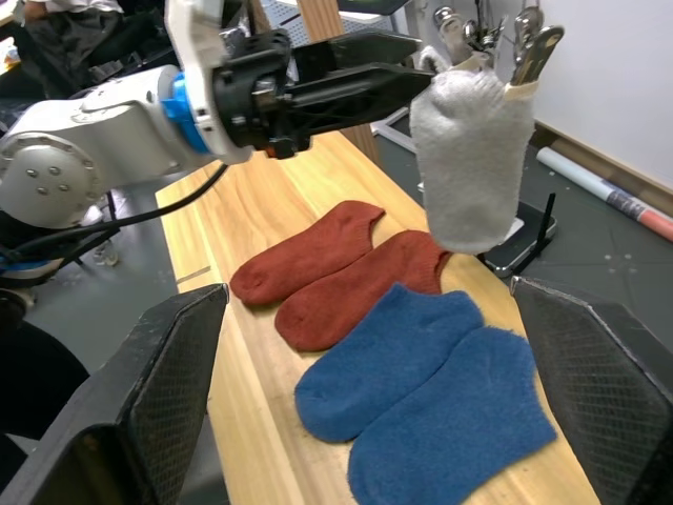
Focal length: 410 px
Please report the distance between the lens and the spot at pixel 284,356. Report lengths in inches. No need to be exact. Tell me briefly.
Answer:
Seen from the camera, the spot at pixel 284,356 lies at a depth of 15 inches.
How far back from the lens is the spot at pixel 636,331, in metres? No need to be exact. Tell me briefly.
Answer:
The camera sees the spot at pixel 636,331 at a depth of 0.07 metres.
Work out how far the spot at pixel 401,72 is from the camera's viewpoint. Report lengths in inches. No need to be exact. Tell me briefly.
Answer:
In camera coordinates, the spot at pixel 401,72 has a depth of 8 inches.
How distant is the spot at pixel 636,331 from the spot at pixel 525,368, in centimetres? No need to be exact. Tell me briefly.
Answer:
Straight-line distance, the spot at pixel 525,368 to the spot at pixel 636,331: 27 centimetres.
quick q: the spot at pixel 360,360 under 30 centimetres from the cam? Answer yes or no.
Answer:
no
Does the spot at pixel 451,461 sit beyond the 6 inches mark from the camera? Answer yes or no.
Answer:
yes
